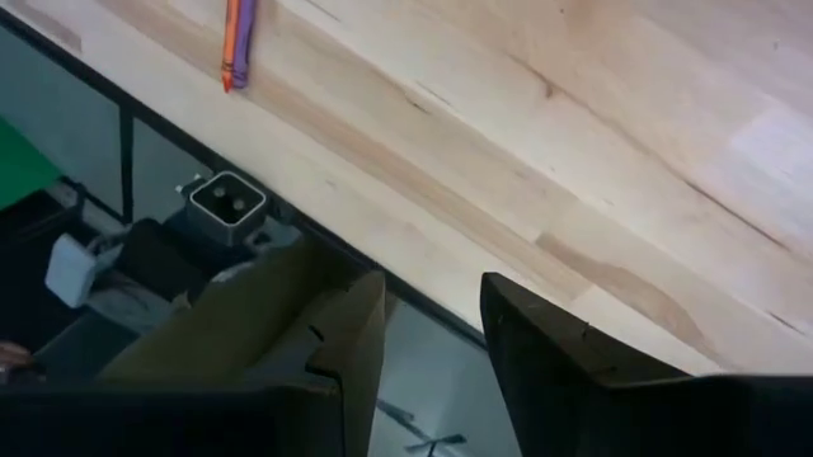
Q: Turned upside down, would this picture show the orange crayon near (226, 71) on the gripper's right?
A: Yes.
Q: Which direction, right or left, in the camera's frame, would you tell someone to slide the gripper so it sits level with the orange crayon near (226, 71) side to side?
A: Left.
